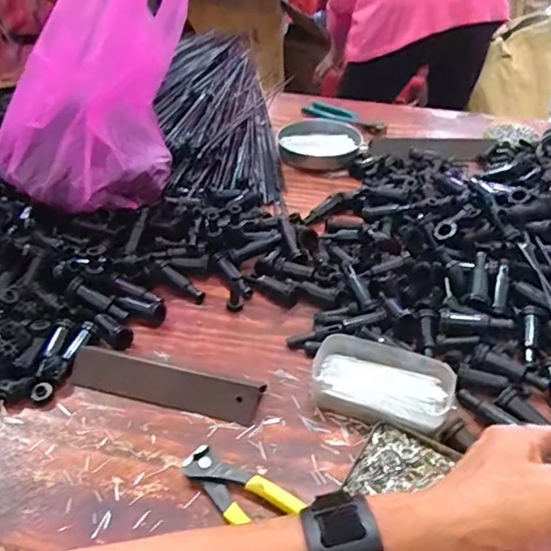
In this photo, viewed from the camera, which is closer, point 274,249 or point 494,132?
point 274,249

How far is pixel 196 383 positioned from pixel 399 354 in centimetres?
18.7

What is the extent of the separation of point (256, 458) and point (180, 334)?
16.7 cm

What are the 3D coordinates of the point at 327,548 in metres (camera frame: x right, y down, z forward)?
(0.026, 0.133, 0.259)

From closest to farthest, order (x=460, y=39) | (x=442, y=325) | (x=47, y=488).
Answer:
1. (x=47, y=488)
2. (x=442, y=325)
3. (x=460, y=39)

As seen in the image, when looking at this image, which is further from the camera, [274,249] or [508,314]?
[274,249]

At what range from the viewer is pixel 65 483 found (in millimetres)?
424

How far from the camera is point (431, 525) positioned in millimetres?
267

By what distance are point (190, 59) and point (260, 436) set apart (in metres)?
0.795

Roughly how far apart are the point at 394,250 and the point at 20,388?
0.417 meters

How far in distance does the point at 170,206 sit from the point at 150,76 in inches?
5.91

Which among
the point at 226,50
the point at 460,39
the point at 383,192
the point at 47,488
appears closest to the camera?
the point at 47,488

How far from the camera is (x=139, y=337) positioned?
1.790ft

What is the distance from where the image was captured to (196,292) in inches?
23.40

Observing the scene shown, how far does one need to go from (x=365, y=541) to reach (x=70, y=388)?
33.3cm

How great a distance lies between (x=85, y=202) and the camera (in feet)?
2.057

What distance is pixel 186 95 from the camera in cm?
91.8

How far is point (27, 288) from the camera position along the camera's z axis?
1.846 ft

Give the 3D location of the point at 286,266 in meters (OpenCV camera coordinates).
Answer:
(0.012, -0.010, 0.607)

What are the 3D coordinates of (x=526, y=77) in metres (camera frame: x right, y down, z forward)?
(0.812, -0.639, 1.798)

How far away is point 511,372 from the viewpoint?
50.2 cm

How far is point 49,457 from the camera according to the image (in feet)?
1.453

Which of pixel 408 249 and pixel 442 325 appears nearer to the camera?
pixel 442 325
